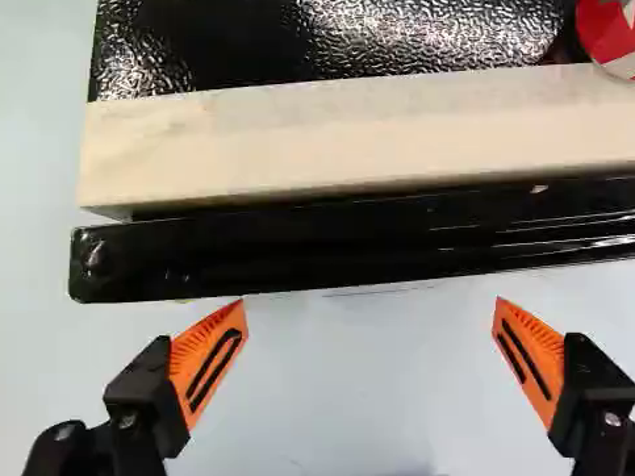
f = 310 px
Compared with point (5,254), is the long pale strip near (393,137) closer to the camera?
yep
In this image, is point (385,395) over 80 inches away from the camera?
nope
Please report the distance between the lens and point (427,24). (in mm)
about 151 millimeters
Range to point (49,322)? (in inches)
about 39.2 inches
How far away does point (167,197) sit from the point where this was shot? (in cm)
about 15.2 centimeters
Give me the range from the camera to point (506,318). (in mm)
about 151 millimeters
